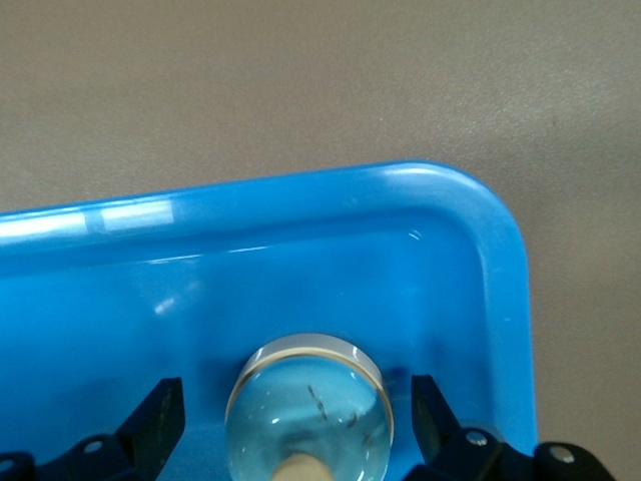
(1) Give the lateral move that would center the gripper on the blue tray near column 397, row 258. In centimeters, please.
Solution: 3.9 to the right
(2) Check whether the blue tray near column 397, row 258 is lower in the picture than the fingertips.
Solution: no
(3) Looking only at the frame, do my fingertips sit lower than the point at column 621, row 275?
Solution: yes
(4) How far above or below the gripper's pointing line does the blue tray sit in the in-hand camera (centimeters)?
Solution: 5.5 up
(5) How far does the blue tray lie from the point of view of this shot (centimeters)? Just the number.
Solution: 14.7
